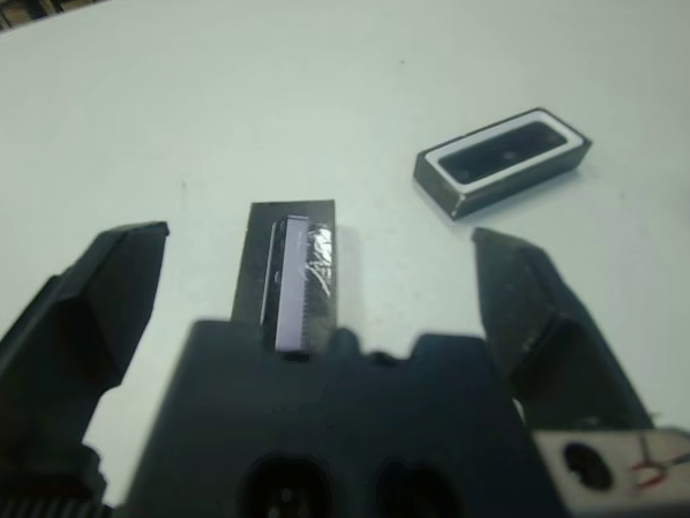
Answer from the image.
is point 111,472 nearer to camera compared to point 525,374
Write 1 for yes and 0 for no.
0

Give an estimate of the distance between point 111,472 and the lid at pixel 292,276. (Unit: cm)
12.6 centimetres.

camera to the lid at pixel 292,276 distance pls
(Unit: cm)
17.5 centimetres.

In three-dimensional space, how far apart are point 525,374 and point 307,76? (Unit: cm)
33.9 centimetres.

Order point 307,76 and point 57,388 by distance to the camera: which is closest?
Point 57,388.

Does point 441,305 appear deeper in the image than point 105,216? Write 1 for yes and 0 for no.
0

